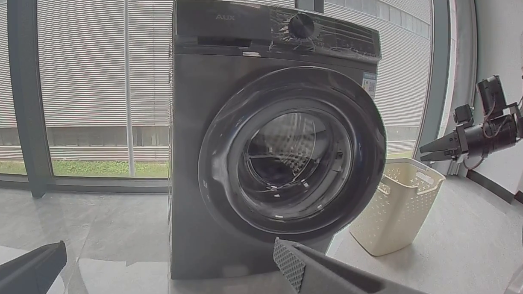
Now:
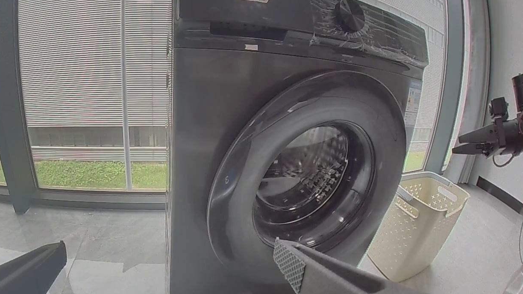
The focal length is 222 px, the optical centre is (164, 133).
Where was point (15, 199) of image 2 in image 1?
[32, 185]
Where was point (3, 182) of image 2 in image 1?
[21, 171]
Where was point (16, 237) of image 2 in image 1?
[33, 219]
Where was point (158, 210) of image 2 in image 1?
[162, 193]
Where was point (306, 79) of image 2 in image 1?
[269, 74]
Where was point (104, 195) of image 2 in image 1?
[113, 181]
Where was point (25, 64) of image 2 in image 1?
[39, 63]
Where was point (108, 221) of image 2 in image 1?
[117, 203]
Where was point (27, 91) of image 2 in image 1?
[45, 88]
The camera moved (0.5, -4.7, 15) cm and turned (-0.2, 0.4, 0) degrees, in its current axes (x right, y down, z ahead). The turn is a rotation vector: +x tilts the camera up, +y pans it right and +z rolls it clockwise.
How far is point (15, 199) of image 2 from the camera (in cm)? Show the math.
Same point in image 1: (32, 185)
Lens distortion: too large to triangulate
Depth by eye: about 96.2 cm
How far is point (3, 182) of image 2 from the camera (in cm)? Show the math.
Same point in image 1: (21, 171)
Lens distortion: too large to triangulate
Depth by eye: about 111.0 cm
